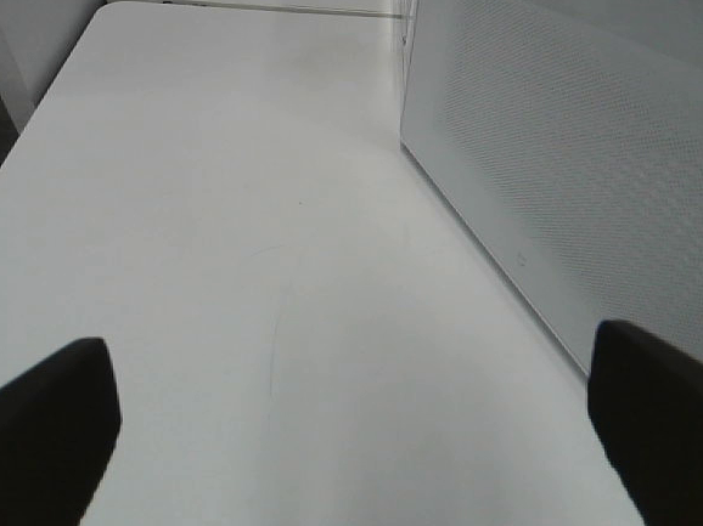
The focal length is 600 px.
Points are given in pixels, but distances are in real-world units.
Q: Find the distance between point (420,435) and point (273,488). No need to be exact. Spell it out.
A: nine centimetres
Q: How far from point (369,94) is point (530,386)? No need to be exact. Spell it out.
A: thirty-three centimetres
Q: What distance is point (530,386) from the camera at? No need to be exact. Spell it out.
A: thirty-nine centimetres
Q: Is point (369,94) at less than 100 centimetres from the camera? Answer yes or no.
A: yes
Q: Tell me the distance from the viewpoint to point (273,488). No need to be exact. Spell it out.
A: thirty-five centimetres
